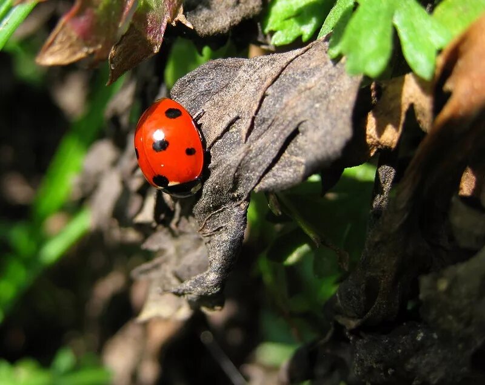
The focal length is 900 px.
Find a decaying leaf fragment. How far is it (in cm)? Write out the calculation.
Location: (260, 138)
Opposite edges: (177, 292), (321, 40)
Size in the image = √((321 - 177)² + (292 - 40)²) = 290 px
Real size ≈ 1.9 cm
Depth = focal length × real size / size in the image = 900 × 1.9 / 290 = 5.9 cm
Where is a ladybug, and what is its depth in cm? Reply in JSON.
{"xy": [170, 148], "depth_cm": 6.9}
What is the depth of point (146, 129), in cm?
6.9
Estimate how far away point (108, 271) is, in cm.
9.7
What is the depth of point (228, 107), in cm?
6.2
